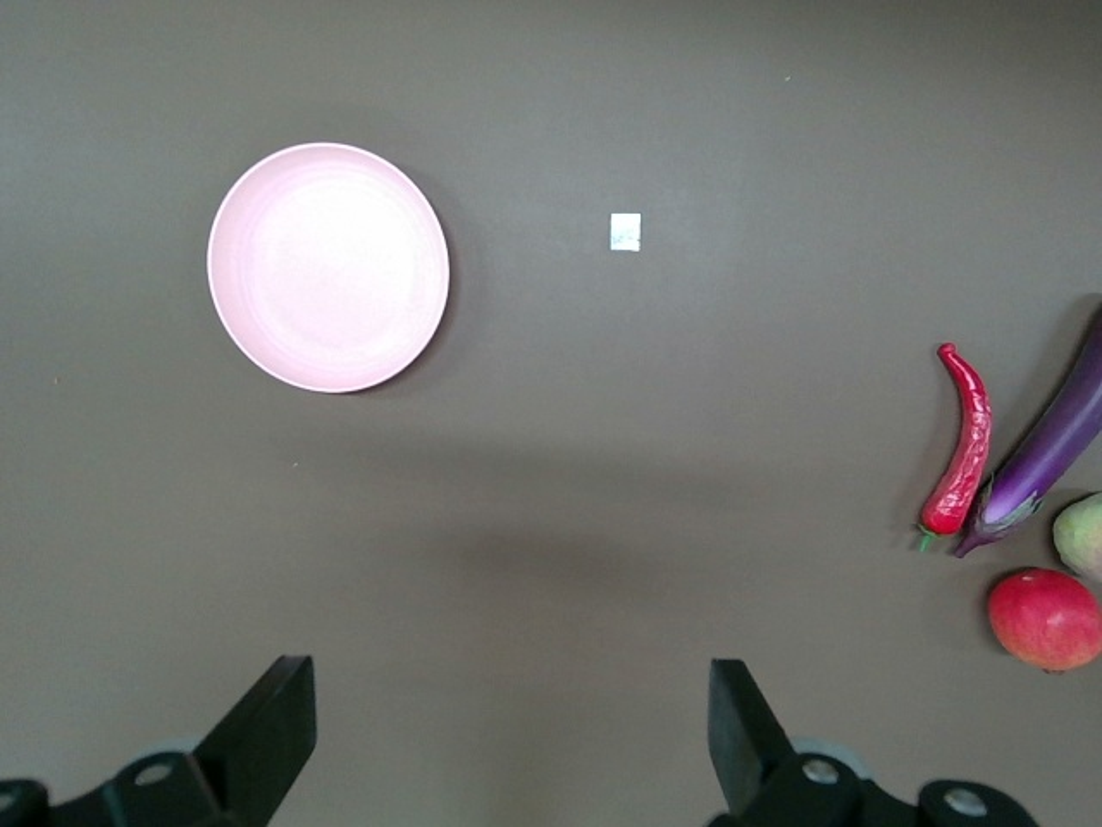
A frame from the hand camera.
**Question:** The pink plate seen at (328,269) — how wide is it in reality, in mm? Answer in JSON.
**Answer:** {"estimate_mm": 201}

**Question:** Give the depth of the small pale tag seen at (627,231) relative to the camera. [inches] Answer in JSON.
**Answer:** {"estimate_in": 21.7}

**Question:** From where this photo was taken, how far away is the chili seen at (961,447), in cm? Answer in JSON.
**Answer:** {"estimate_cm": 55.1}

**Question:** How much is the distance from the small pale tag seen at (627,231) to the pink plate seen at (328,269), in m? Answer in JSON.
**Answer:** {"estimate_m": 0.253}

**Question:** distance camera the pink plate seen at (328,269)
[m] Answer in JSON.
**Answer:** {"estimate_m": 0.561}

